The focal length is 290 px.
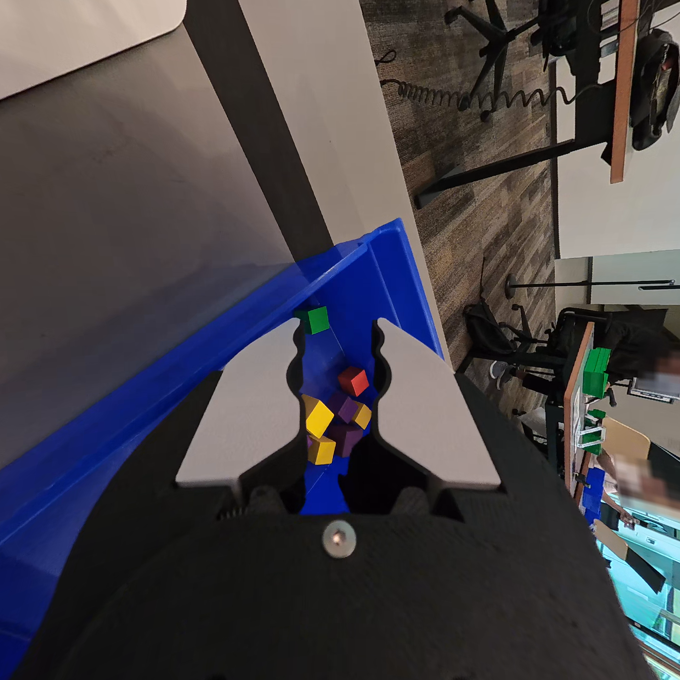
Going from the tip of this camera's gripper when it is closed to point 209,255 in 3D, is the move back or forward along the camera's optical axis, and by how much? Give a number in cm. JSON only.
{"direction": "forward", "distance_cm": 5.1}

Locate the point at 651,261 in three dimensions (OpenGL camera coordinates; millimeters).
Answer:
(3932, 989, -3598)

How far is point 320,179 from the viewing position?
25.1 centimetres

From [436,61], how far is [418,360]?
7.210 ft

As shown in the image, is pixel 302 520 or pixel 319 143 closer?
pixel 302 520

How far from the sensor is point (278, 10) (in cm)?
21.0

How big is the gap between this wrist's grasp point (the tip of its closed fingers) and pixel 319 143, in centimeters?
19.3

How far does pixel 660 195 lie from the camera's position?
9.627ft

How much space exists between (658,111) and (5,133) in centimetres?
170.1

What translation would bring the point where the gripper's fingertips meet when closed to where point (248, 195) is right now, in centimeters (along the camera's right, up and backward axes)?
(-6.7, 9.7, -6.5)

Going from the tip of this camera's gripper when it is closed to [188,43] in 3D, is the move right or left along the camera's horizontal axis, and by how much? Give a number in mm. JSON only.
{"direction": "left", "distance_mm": 92}

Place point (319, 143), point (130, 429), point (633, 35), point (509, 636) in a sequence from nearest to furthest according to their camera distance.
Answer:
1. point (509, 636)
2. point (130, 429)
3. point (319, 143)
4. point (633, 35)

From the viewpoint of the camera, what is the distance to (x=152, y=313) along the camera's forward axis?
0.575 ft

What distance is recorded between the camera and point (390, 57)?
1.323 meters

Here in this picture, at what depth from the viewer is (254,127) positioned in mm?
207

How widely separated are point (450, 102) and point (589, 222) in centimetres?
288.9

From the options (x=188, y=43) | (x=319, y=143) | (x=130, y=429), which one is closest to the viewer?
(x=130, y=429)

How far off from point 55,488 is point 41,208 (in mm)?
138

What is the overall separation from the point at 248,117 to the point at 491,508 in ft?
0.851

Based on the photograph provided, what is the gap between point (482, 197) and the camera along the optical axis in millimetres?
2177

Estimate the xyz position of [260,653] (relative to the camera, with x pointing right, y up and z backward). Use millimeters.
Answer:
(-11, -42, -38)

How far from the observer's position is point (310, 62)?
23.3 cm

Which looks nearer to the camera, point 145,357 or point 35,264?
point 35,264

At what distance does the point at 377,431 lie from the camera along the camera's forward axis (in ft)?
0.241

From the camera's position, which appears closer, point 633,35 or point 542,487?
point 542,487

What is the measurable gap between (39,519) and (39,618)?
0.184 ft

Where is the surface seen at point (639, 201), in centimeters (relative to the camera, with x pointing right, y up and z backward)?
(320.9, 148.4, -305.3)
